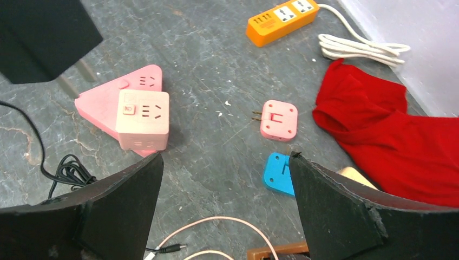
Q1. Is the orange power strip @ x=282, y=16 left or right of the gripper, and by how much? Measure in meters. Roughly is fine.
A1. Right by 0.11 meters.

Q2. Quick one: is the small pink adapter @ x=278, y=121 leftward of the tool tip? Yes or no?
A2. No.

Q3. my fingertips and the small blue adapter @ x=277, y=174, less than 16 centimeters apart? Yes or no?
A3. No.

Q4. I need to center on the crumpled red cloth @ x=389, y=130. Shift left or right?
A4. Right.

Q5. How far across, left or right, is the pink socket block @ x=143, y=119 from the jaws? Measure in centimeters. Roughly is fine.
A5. Left by 10 centimeters.

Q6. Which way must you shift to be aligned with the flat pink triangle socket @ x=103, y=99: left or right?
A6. Left.

